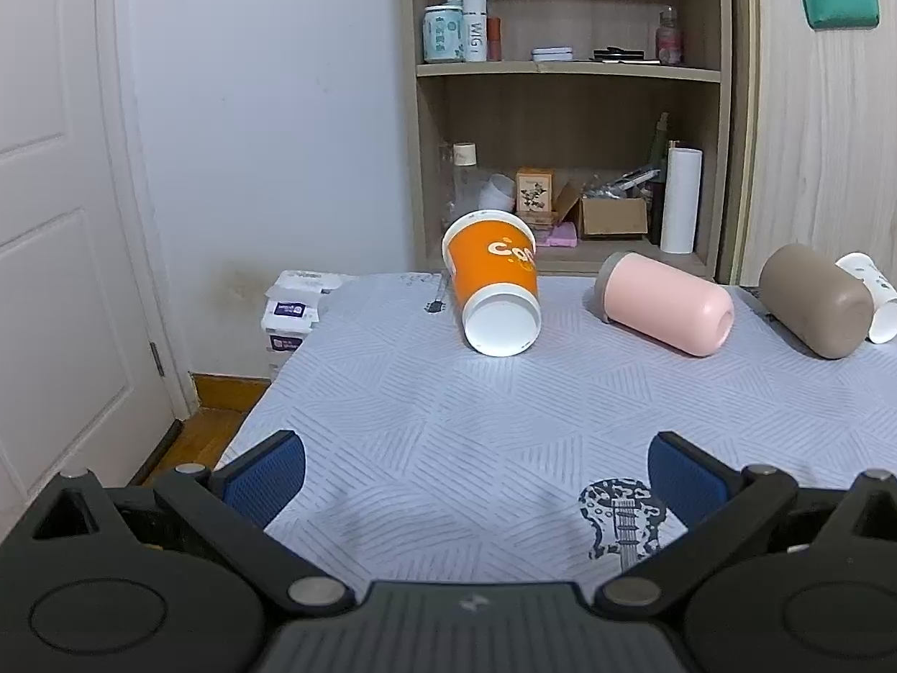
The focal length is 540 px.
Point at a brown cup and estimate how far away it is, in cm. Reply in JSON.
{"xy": [825, 306], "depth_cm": 37.5}
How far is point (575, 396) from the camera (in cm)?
37.1
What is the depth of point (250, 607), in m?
0.054
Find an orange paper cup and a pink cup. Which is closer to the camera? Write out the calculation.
Orange paper cup: pixel (490, 247), depth ≈ 44.7 cm
Pink cup: pixel (689, 312), depth ≈ 39.5 cm
Compare the depths: 39.5 < 44.7
Closer: pink cup
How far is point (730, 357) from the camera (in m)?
0.409
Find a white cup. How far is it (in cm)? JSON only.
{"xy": [889, 319], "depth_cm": 40.1}
